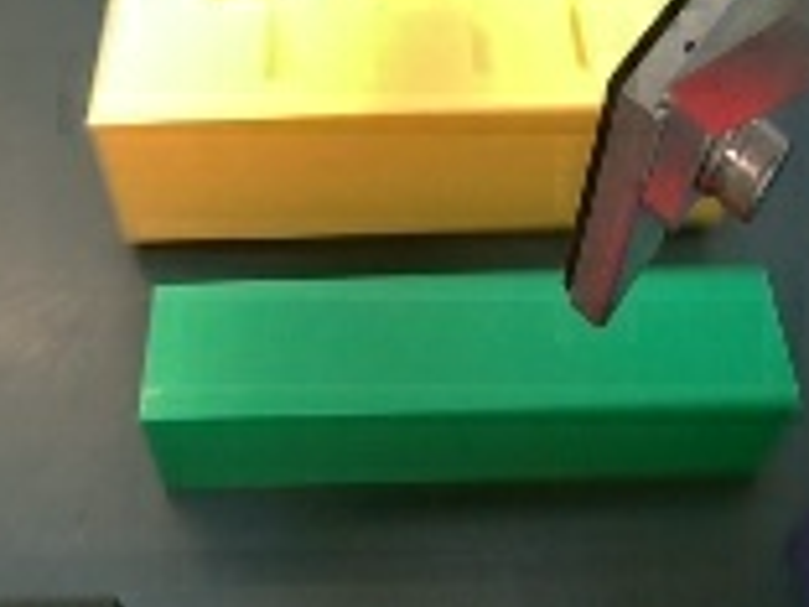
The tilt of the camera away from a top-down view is 33°.
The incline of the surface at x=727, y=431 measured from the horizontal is 88°.
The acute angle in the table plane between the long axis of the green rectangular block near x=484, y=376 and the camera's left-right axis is 2°.
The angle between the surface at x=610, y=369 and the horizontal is 2°.
